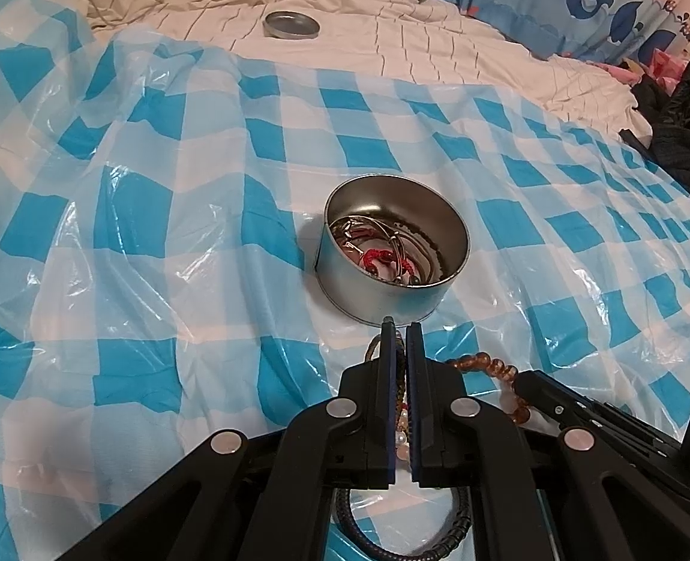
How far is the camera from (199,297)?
201 millimetres

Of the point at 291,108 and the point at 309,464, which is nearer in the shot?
the point at 309,464

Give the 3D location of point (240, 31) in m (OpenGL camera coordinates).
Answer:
(-0.172, 0.367, -0.453)

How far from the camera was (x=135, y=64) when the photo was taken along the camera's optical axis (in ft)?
0.791

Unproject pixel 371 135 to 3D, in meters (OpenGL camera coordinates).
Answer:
(0.024, 0.144, -0.348)

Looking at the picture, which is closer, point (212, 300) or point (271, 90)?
point (212, 300)

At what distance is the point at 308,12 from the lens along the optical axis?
54.5 cm

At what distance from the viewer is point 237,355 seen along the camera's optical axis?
19.3 centimetres

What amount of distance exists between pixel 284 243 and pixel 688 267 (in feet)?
1.763

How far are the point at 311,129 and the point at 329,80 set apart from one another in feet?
0.417

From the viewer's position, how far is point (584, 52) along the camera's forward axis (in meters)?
0.801

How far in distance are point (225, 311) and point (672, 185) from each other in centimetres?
83.6

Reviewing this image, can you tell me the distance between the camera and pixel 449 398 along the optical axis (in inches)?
3.27

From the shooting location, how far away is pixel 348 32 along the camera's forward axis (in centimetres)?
53.6

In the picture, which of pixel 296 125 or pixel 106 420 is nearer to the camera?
pixel 106 420

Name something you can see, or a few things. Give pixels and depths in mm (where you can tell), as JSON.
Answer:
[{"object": "round metal tin", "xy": [393, 264], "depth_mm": 253}, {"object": "cream striped bedding", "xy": [397, 25], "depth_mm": 578}, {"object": "black braided band", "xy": [403, 540]}, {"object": "blue-and-white checked plastic sheet", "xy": [116, 223], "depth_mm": 188}]

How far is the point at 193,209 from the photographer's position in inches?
8.48
